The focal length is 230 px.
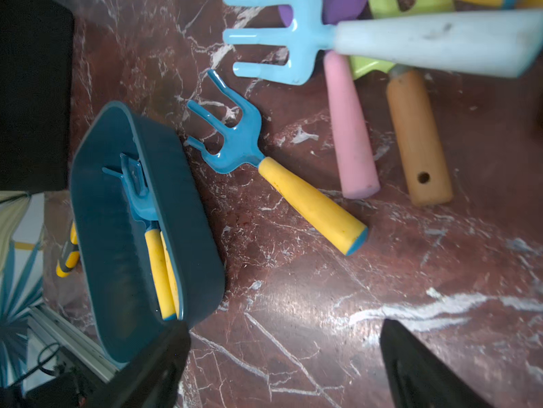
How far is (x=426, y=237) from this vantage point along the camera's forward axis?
6.09 inches

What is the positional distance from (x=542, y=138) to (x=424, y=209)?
70 millimetres

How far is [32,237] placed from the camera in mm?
602

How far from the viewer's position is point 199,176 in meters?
0.277

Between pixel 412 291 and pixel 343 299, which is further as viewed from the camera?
pixel 343 299

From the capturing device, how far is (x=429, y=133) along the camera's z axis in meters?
0.136

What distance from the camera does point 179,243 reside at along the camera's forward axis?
211 mm

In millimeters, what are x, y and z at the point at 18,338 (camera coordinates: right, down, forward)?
(-619, 307, 600)

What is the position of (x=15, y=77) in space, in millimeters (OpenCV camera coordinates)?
(-428, -198, 403)

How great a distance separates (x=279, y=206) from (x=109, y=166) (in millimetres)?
260

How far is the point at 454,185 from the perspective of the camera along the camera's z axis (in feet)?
0.478

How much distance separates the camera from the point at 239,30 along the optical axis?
0.687 ft

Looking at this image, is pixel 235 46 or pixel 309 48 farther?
pixel 235 46

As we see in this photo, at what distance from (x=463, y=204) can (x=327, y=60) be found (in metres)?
0.133

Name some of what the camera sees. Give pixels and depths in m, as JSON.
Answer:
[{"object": "box", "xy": [195, 226], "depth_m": 0.241}]

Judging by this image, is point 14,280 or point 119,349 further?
point 14,280

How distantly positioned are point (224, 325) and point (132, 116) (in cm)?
22.4

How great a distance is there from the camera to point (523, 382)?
130 millimetres
